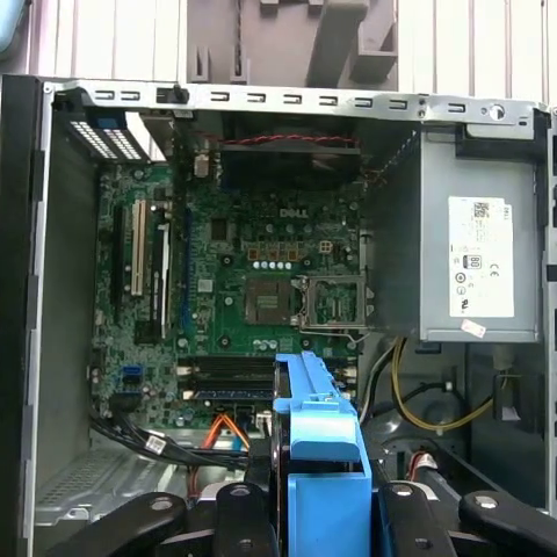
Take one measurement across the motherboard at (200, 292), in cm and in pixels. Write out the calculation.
Real size ≈ 24.3 cm
Opposite edges: (97, 287), (365, 300)
Size in pixels = √((365 − 97)² + (300 − 287)²) = 268 px
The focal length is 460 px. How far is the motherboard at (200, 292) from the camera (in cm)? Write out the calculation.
Depth = focal length × real size ÷ size in pixels = 460 × 24.3 ÷ 268 = 41.7 cm
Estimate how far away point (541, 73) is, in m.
0.477
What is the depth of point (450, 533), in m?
0.107
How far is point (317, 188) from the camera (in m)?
0.376
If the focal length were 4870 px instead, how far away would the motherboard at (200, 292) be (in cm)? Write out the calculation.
Depth = focal length × real size ÷ size in pixels = 4870 × 24.3 ÷ 268 = 441.6 cm
